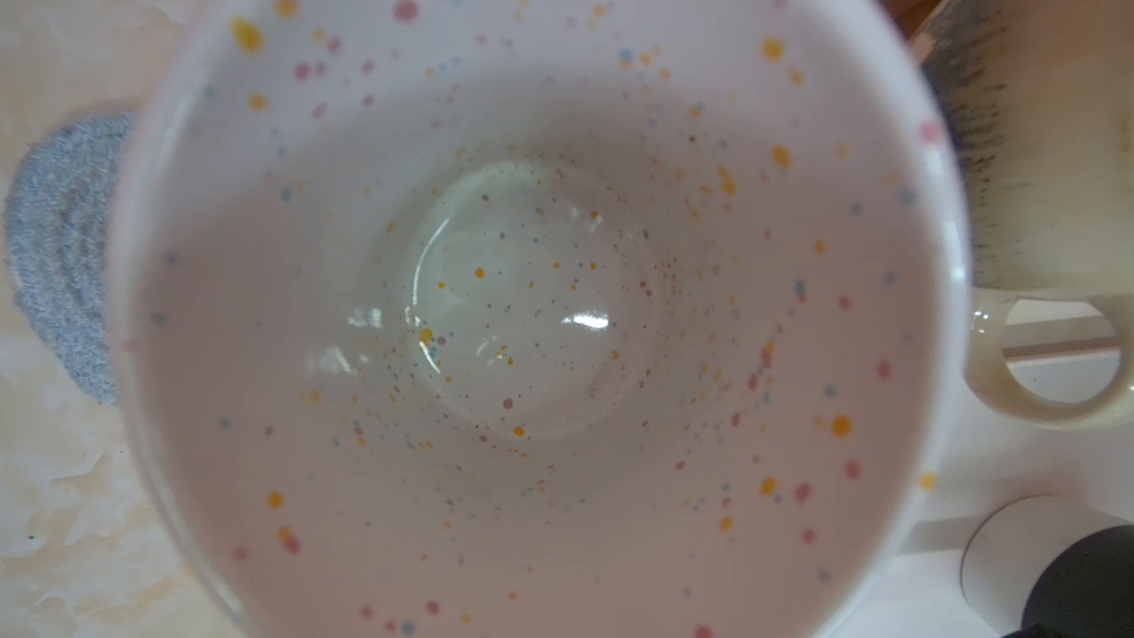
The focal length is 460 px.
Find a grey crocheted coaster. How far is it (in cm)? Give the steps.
Position in the image: (64, 252)
Endpoints: (56, 356), (71, 121)
Size in the image = sqrt((71 - 56)^2 + (356 - 121)^2) = 235 px
Actual size ≈ 8.4 cm
Distance from the camera = focal length * actual size / size in the image = 460 * 8.4 / 235 = 16.4 cm
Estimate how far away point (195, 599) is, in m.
0.21
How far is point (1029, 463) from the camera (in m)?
0.22
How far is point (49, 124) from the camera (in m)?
0.17
